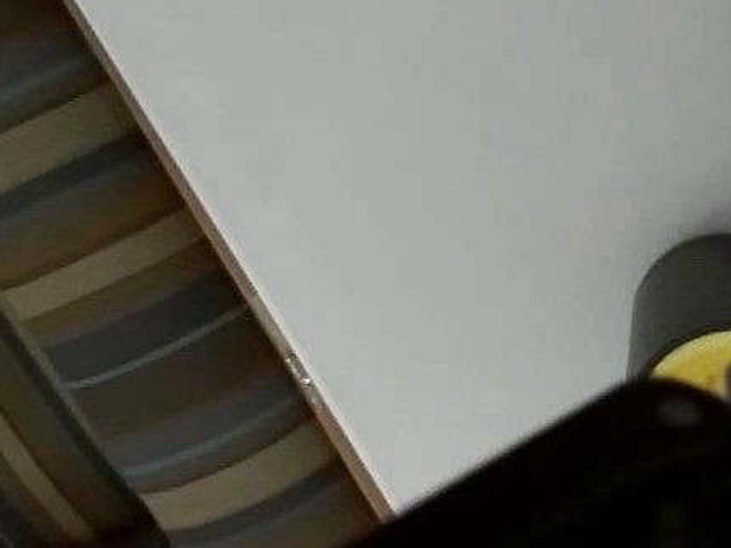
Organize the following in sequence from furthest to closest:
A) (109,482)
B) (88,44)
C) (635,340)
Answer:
(109,482)
(88,44)
(635,340)

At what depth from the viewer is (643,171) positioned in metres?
0.54

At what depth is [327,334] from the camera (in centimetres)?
60.2

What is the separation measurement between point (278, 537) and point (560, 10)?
340mm

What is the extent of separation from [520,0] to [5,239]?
303 mm

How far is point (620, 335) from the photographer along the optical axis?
0.57m

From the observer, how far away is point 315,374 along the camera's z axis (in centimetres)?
61.3

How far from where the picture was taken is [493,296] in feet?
1.89

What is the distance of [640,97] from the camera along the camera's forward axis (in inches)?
20.58

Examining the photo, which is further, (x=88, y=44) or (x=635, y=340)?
(x=88, y=44)

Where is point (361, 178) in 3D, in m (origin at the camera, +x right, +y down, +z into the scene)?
(-0.001, -0.043, 0.566)

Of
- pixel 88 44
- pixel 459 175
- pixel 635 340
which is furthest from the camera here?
pixel 88 44

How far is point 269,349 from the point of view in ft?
2.22

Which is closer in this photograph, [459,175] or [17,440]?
[459,175]

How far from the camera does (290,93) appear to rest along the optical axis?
55.8 cm

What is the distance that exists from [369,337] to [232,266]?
72mm

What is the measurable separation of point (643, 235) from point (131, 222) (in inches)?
10.25

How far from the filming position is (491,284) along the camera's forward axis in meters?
0.57

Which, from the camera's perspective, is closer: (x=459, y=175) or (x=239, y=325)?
(x=459, y=175)

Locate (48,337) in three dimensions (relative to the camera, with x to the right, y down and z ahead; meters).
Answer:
(-0.158, 0.031, 0.695)

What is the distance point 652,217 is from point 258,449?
10.23 inches

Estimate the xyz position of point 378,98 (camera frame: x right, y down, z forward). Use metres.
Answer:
(0.006, -0.077, 0.550)

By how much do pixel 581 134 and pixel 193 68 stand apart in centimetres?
17.0
